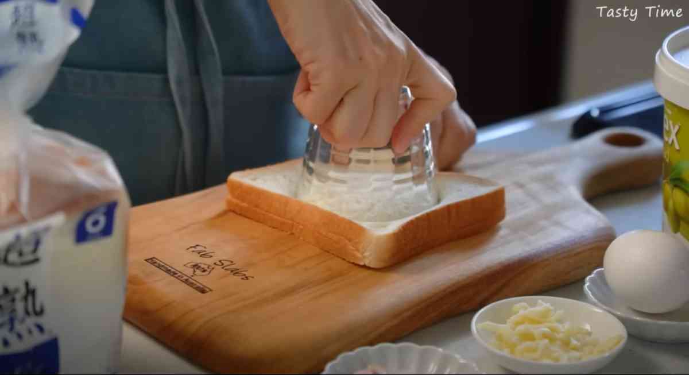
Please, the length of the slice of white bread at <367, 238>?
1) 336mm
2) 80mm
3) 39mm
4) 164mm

4

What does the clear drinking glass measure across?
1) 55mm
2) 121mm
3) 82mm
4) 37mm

3

